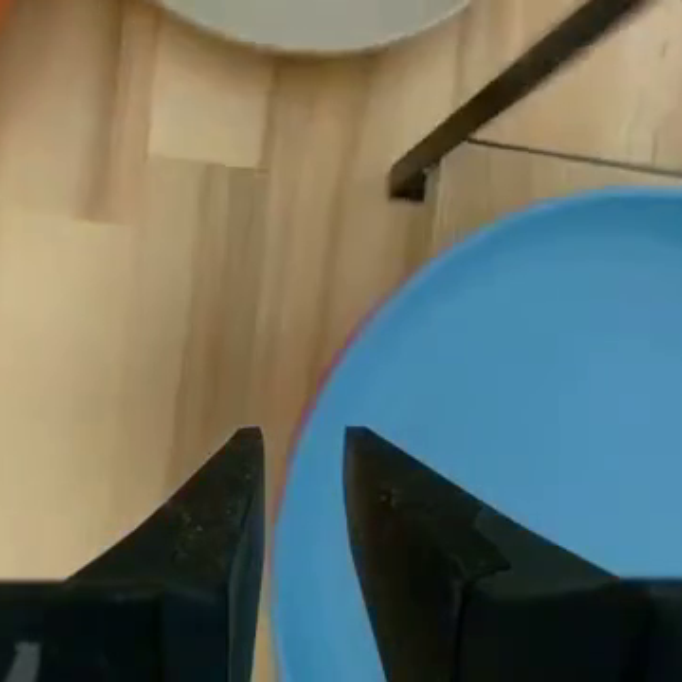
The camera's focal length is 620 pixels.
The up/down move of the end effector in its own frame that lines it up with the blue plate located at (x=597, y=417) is 3.2 cm down.
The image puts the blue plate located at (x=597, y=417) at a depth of 19.0 cm.
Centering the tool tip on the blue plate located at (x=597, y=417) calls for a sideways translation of 9.7 cm to the right.
